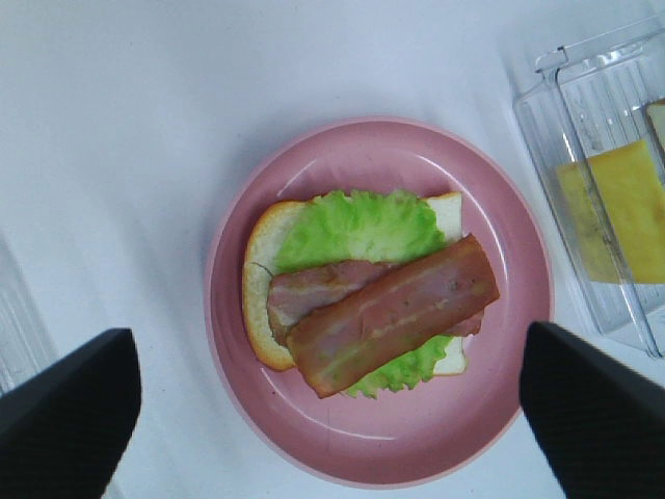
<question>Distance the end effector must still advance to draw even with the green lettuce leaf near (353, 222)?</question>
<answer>6.7 inches</answer>
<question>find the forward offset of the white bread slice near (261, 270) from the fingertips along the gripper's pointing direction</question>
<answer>6.0 inches</answer>
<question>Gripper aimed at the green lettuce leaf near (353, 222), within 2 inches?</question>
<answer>Yes</answer>
